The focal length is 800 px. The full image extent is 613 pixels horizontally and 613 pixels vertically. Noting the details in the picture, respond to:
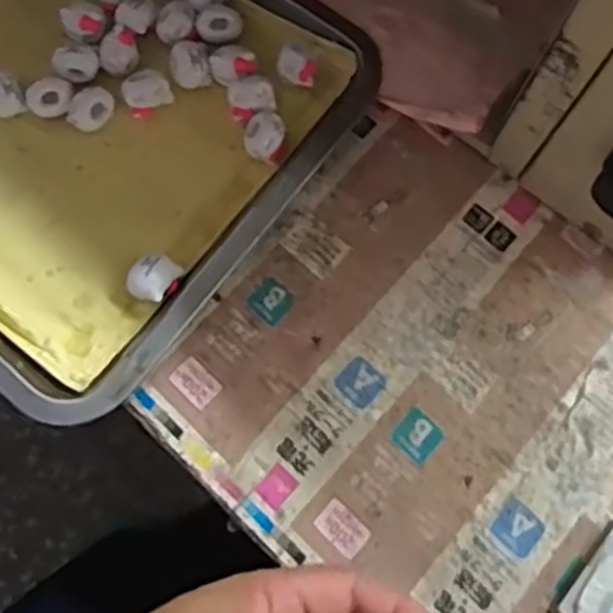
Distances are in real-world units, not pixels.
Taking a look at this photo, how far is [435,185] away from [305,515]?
0.178 meters

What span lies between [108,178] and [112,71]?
0.200 feet

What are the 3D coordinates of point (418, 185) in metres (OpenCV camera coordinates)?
(0.059, -0.066, 0.428)

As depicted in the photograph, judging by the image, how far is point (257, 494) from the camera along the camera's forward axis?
0.392 m

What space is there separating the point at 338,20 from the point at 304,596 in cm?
28.8

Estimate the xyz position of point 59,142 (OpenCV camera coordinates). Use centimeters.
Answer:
(-13.6, -9.0, 42.6)

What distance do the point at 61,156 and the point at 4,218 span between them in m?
0.045

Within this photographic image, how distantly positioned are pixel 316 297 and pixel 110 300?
0.105m

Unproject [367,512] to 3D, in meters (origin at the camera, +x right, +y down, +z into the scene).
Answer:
(0.028, 0.093, 0.393)

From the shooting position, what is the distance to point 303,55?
42.2cm

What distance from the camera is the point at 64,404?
0.377 meters

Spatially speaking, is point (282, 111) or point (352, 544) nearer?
point (352, 544)

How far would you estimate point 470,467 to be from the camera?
39.6 cm

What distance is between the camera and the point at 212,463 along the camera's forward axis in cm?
39.4

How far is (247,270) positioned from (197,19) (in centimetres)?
14.4

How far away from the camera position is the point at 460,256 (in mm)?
419

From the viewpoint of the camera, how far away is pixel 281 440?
398mm

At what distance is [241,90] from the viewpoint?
0.420 m

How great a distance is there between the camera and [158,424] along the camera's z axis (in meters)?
0.398
